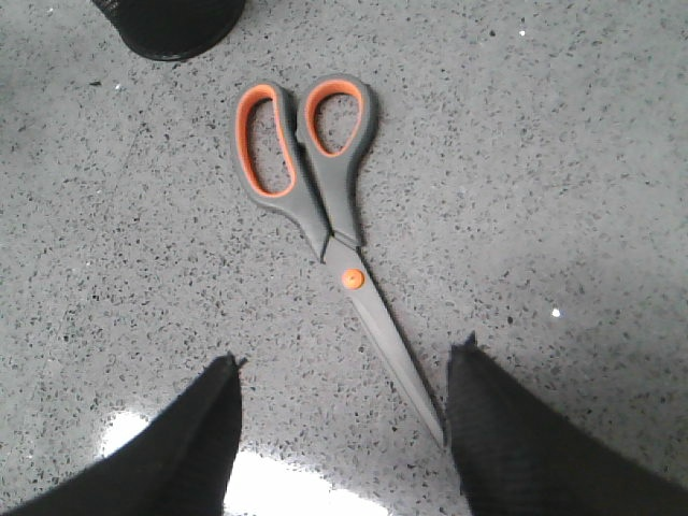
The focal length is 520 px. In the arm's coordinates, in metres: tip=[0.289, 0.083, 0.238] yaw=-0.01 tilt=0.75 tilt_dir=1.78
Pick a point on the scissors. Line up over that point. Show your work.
Scissors: at (321, 182)
Spot straight below the gripper: (408, 417)
Gap right in the picture ≈ -0.032 m
Gap up in the picture ≈ 0.111 m
Picture right, in the arm's axes = (cos(yaw), sin(yaw)) = (cos(-0.01), sin(-0.01)) = (1.000, -0.010)
Picture up, in the arm's axes = (-sin(yaw), cos(yaw)) = (0.010, 1.000)
Move = gap right * picture right + gap up * picture up = -0.032 * (1.000, -0.010) + 0.111 * (0.010, 1.000) = (-0.031, 0.111) m
New position = tip + move = (0.289, 0.083) + (-0.031, 0.111) = (0.258, 0.194) m
Distance to move = sqrt((-0.031)^2 + 0.111^2) = 0.115 m
Lined up already (within 0.02 m)? 0.115 >= 0.02, so no
